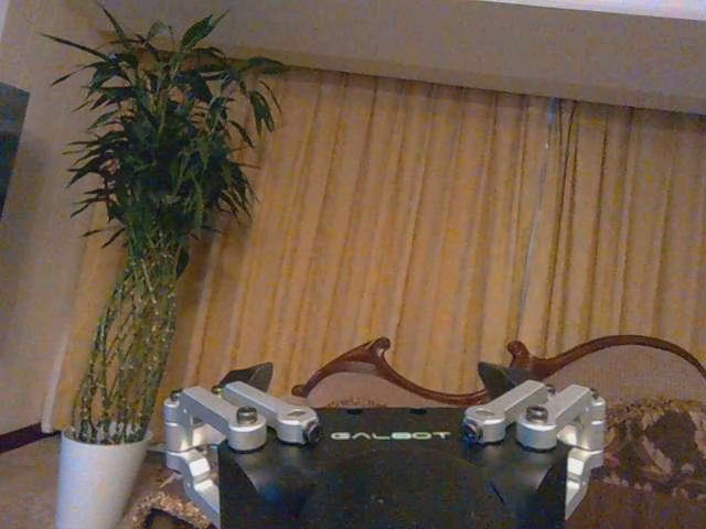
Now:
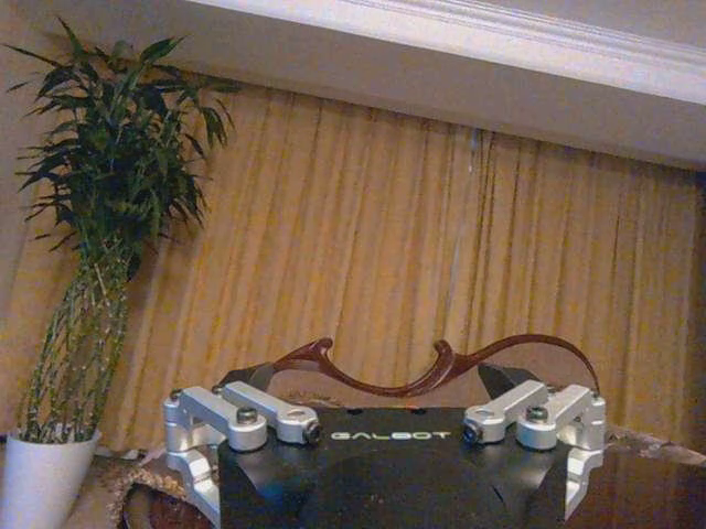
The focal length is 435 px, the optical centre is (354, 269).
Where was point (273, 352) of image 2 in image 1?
[328, 353]
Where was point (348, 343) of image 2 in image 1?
[409, 344]
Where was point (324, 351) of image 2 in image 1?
[381, 352]
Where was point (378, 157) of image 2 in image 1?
[441, 137]
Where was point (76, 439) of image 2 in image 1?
[127, 439]
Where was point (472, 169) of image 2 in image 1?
[550, 145]
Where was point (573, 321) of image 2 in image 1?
[678, 319]
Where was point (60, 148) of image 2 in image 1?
[104, 141]
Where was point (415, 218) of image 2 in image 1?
[483, 204]
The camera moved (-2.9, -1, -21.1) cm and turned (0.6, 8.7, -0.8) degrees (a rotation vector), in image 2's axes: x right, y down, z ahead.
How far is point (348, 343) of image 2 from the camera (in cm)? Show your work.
In image 1: (409, 344)
Lens distortion: small
Without the rotation = (409, 344) rotated by (-0.6, -8.7, 0.8) degrees = (342, 348)
Shift in x = 342 - 348 = -6 px, too small to triangulate
Estimated depth ~ 256.9 cm
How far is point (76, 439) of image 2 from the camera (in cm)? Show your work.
In image 1: (127, 439)
Lens distortion: small
Without the rotation = (127, 439) rotated by (-0.6, -8.7, 0.8) degrees = (31, 458)
Shift in x = 31 - 76 = -45 px
Pixels from centre = 31 - 354 = -323 px
Depth = (focal length * move right - pixels from centre * move ahead) / shift = (435 * (-2.9) - (-323) * (-21.1)) / (-45) = (-1261.5 - 6815.3) / (-45) = -8076.8 / (-45) = 179.5 cm
